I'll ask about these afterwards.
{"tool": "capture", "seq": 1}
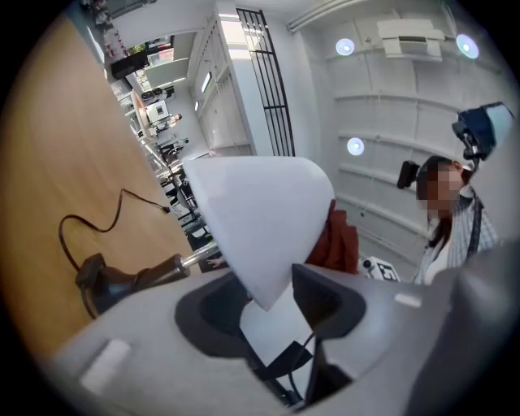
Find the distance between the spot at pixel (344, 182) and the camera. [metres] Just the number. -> 4.26
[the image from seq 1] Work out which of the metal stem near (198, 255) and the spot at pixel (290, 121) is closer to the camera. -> metal stem near (198, 255)
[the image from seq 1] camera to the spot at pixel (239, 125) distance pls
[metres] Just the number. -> 2.60
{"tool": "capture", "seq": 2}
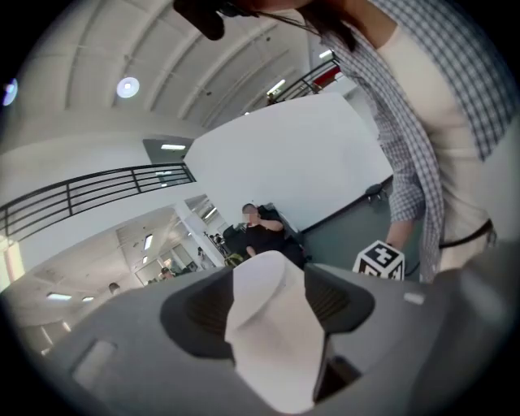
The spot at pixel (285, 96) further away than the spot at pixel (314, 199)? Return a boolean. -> true
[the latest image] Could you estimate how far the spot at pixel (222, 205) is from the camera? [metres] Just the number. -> 2.99
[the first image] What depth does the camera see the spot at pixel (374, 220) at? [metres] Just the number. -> 3.63
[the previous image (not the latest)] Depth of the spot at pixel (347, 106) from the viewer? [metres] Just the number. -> 2.74
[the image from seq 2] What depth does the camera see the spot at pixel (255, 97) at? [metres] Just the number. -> 4.05
